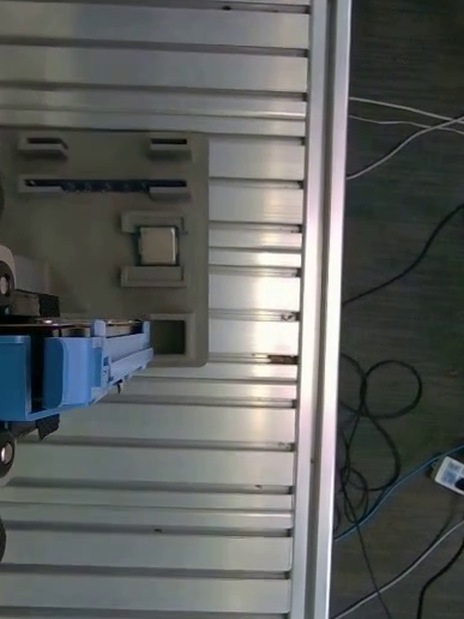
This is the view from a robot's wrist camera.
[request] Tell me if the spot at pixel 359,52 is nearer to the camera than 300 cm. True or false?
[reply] True
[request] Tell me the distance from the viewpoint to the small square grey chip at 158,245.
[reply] About 41 cm from the camera.
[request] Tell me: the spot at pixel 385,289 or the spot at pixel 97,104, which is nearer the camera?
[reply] The closer one is the spot at pixel 97,104.
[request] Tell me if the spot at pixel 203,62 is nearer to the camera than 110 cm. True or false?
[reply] True
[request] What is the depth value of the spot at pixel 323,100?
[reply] 44 cm.
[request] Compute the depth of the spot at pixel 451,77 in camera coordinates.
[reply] Approximately 132 cm.
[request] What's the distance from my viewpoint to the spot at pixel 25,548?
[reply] Somewhere near 42 cm.
